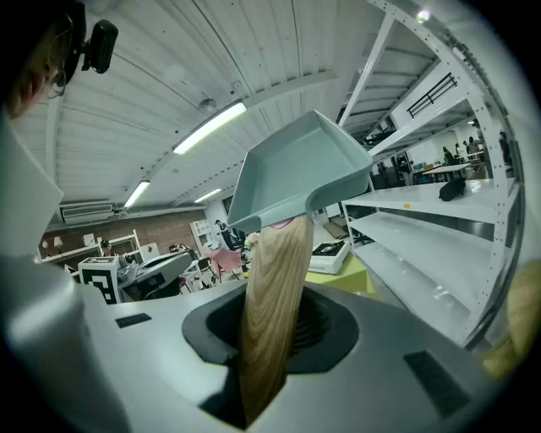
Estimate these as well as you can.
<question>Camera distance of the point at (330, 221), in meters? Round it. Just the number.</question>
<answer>4.6</answer>
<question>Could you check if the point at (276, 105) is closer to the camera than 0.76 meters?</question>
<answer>No.</answer>
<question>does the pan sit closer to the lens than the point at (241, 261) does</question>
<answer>Yes.</answer>
